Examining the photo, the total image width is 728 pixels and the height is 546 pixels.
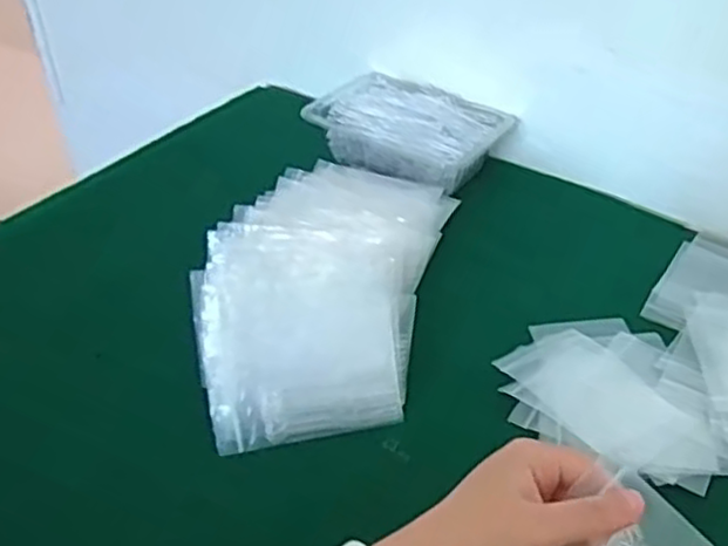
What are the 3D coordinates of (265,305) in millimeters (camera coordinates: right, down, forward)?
(-62, 23, 543)

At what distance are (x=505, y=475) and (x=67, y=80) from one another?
95.1 centimetres

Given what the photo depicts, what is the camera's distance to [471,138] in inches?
29.37

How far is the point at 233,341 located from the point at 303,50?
70.4 centimetres

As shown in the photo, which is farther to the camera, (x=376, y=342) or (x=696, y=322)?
(x=696, y=322)

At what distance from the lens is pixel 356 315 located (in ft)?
1.788

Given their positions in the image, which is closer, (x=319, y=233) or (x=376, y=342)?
(x=376, y=342)

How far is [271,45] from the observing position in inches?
44.91

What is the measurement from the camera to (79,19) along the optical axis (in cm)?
110.4

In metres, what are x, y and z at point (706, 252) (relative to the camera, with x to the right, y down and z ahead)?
(0.310, -0.019, 0.681)

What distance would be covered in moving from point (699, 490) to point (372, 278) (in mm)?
264

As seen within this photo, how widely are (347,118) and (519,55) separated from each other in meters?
0.406

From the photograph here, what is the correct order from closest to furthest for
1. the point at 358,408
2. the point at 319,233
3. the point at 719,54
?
the point at 358,408 → the point at 319,233 → the point at 719,54

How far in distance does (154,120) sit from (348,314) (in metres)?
0.738

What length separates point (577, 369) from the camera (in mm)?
567

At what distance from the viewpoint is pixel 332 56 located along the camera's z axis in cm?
115.0

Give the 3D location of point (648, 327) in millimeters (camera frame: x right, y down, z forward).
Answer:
(229, 43, 605)

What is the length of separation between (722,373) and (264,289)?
1.104 feet

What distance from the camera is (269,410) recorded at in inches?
20.82

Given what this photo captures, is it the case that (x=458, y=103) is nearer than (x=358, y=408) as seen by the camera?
No

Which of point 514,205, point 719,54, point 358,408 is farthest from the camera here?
point 719,54

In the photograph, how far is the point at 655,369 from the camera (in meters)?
0.564

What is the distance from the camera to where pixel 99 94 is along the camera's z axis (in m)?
1.160
